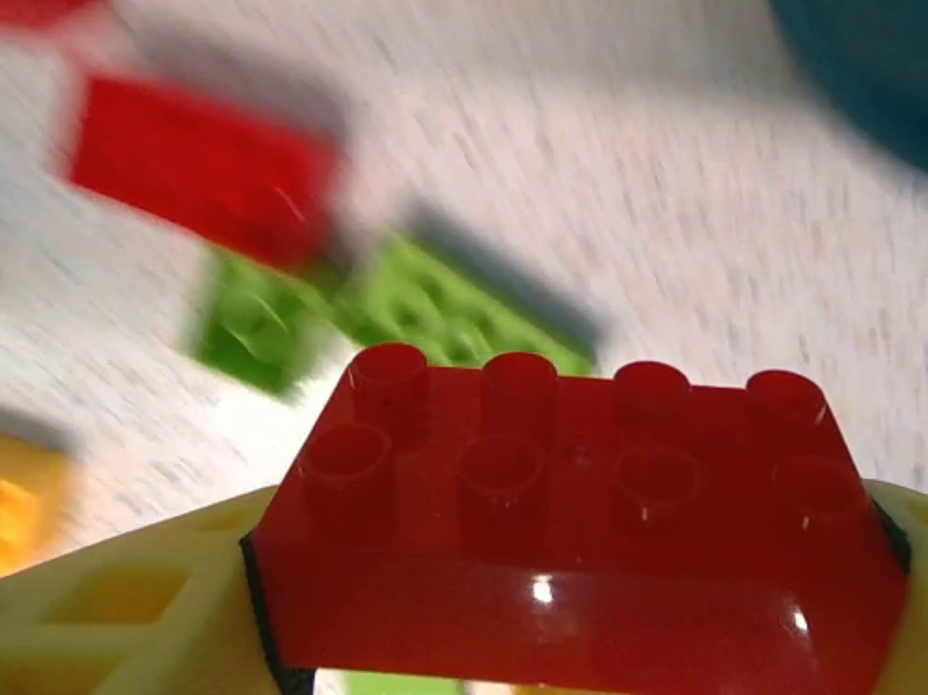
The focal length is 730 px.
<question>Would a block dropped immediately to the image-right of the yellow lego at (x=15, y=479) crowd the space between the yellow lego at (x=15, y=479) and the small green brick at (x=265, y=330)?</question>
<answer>yes</answer>
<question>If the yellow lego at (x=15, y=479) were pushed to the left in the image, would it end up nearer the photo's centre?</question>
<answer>no</answer>
